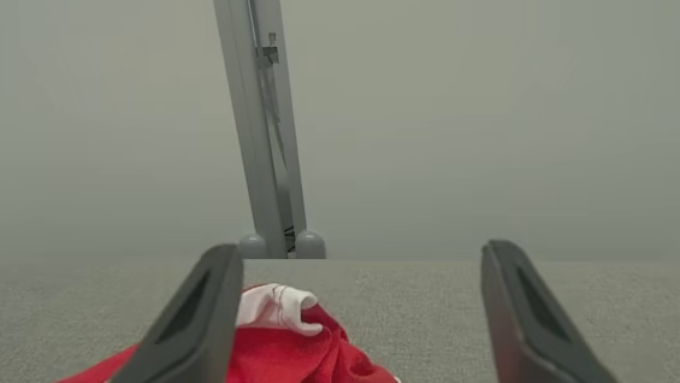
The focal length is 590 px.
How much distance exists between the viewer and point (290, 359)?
24.8 cm

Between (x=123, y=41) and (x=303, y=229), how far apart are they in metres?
0.327

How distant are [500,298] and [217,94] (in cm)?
68.5

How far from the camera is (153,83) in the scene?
2.446 feet

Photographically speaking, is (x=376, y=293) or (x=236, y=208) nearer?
(x=376, y=293)

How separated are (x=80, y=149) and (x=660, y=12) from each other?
0.721 m

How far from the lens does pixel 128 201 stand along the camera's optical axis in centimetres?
82.8

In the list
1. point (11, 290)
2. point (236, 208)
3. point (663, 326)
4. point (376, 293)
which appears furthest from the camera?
point (236, 208)

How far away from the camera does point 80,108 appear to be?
2.550 ft

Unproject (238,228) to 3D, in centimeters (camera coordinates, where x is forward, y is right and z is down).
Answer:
(81.8, -14.1, 5.1)

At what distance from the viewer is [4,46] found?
0.757m

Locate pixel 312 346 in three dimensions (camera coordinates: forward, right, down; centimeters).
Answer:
(25.0, -1.2, 6.6)

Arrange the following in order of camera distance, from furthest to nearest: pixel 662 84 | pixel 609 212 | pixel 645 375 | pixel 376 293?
pixel 609 212
pixel 662 84
pixel 376 293
pixel 645 375

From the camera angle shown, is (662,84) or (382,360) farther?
(662,84)

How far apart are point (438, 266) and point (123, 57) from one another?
1.598 ft

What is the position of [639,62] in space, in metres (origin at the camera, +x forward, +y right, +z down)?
(0.637, 0.323, -0.140)

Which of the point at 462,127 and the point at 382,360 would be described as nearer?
the point at 382,360

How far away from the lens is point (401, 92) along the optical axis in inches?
27.68

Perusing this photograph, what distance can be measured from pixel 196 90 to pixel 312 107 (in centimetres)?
14.4

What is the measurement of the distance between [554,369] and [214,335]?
0.158 feet

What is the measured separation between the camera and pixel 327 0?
673 mm

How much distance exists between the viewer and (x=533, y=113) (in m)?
0.684

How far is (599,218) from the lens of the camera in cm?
72.3
